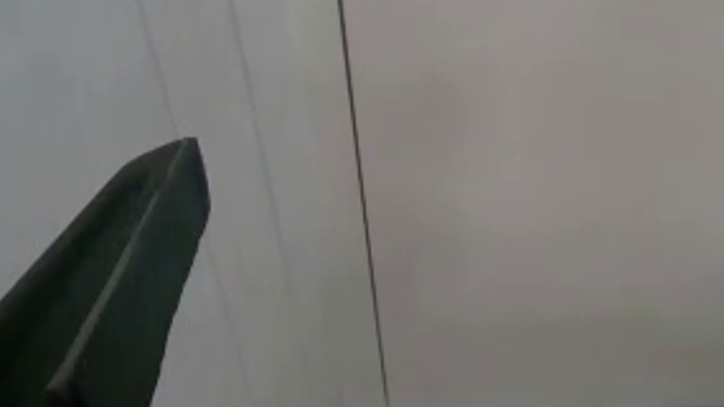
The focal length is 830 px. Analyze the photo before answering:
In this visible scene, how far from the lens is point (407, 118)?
0.544 m

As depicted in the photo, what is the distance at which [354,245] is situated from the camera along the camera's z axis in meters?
0.620

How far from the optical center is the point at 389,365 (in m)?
0.713

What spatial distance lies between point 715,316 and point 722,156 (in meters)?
0.168

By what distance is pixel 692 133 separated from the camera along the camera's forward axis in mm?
526

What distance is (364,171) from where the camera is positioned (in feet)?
1.890

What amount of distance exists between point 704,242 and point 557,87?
0.181m

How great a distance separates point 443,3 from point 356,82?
80 mm

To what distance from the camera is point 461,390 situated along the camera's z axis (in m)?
0.728

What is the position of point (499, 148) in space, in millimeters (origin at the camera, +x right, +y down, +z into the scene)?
(94, -37, 550)

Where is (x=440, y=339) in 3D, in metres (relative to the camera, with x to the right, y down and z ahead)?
(0.067, 0.114, 0.687)

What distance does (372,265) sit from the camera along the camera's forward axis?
634 mm

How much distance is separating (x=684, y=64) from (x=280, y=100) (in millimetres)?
248

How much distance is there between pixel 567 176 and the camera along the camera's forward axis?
0.560 m

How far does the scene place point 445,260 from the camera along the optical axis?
0.624 metres

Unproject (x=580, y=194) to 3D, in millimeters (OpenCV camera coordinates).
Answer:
(155, -7, 569)
